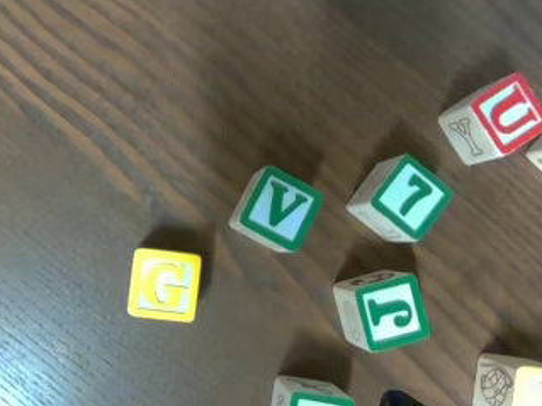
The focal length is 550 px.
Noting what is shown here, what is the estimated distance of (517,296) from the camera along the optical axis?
0.31 metres

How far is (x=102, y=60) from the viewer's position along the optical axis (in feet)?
0.89

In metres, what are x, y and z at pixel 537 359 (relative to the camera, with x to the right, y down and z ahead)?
(0.136, 0.082, 0.311)

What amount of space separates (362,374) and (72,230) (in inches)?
6.45

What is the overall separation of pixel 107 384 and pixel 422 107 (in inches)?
8.44

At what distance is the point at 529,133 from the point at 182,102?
16.5 centimetres

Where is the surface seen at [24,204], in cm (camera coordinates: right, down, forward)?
(-12.1, 0.1, 25.6)

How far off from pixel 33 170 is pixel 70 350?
0.299 ft

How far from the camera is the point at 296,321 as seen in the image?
0.928ft

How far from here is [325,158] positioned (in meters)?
0.29

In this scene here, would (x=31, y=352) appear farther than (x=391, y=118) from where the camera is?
No

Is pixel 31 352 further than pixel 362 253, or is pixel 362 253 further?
pixel 362 253

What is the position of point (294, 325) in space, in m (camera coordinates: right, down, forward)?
(0.011, 0.062, 0.283)

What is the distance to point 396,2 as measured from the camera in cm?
30.9

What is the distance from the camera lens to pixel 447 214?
1.002 ft

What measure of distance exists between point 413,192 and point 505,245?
2.95 inches

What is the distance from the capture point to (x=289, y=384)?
0.866 feet

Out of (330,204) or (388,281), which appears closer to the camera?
(388,281)

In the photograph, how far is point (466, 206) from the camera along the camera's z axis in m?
0.31

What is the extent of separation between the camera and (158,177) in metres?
0.27

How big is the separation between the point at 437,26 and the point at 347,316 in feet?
0.52
